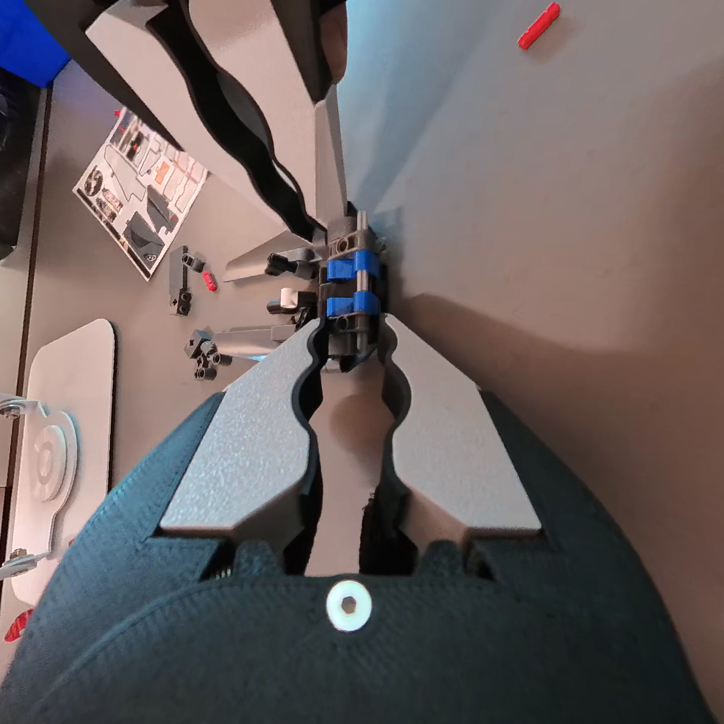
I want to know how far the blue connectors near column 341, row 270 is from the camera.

about 149 millimeters

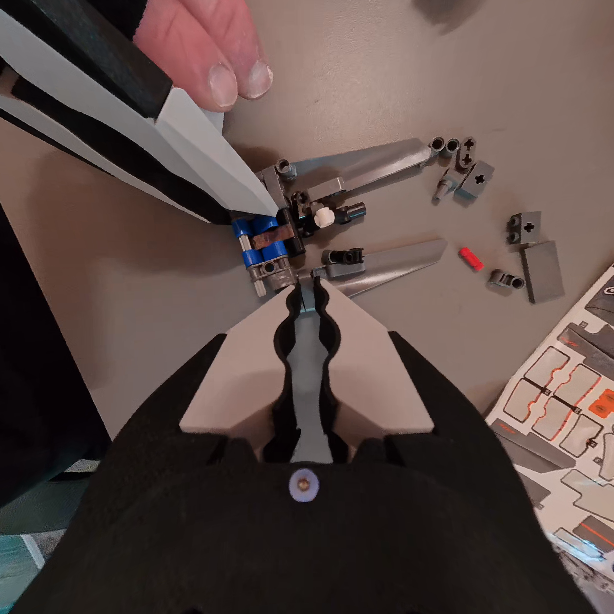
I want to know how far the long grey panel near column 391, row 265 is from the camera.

about 153 millimeters

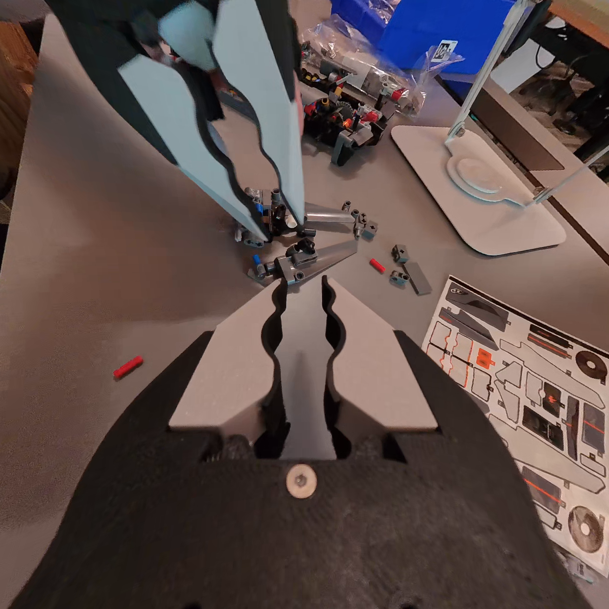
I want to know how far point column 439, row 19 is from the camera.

about 407 millimeters

